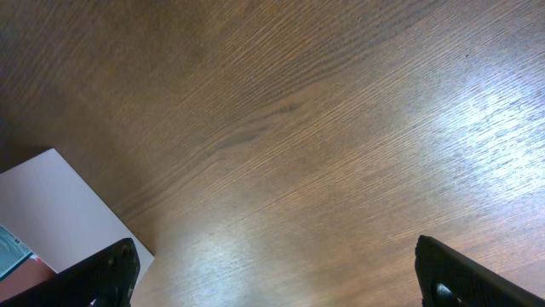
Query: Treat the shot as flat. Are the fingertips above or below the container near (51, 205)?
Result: below
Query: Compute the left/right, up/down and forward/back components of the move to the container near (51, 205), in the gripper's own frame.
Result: 23.7 cm left, then 10.3 cm down, then 17.1 cm forward
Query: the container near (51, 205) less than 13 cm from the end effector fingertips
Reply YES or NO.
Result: NO
